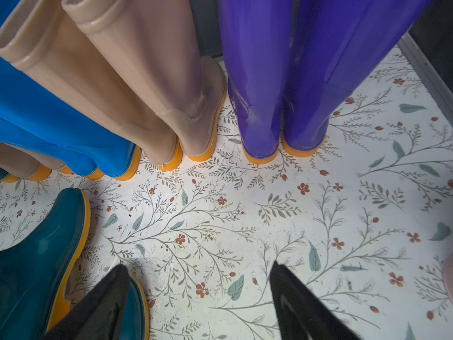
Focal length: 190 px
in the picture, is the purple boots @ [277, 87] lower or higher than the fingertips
In the picture, the purple boots @ [277, 87] appears higher than the fingertips.
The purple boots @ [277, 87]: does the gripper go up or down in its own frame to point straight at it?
It's up.
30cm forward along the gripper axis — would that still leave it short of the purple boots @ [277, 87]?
nope
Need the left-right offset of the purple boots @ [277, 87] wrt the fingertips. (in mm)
I'd say 70mm to the right.
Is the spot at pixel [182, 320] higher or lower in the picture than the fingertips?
In the picture, the spot at pixel [182, 320] appears lower than the fingertips.
